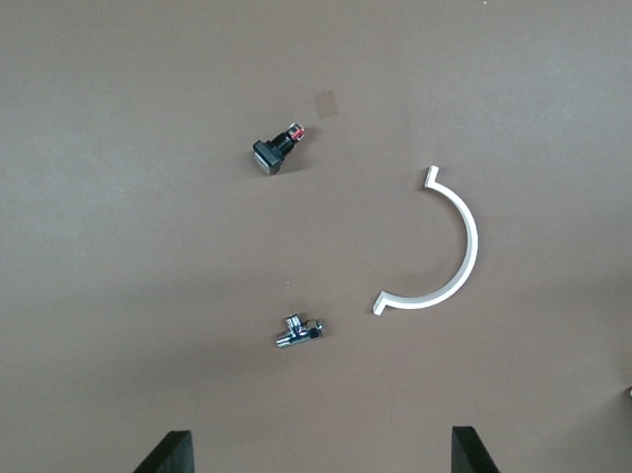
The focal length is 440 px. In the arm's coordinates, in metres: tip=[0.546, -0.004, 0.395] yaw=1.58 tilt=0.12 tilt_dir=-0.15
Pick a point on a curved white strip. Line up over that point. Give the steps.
Curved white strip: pixel (385, 299)
Spot straight below the gripper: (349, 258)
Offset right in the image ≈ 0.044 m
Offset up in the image ≈ -0.050 m
Image right, in the arm's axes = (cos(yaw), sin(yaw)) = (cos(1.58), sin(1.58)) = (-0.009, 1.000)
Image up, in the arm's axes = (-sin(yaw), cos(yaw)) = (-1.000, -0.009)
Move = offset right × image right + offset up × image up = 0.044 × (-0.009, 1.000) + (-0.050) × (-1.000, -0.009) = (0.050, 0.044) m
Target = tip + move = (0.546, -0.004) + (0.050, 0.044) = (0.596, 0.040) m
Length of the move = √(0.050² + 0.044²) = 0.067 m
Lined up to begin with (within 0.02 m)? 0.067 ≥ 0.02, so no
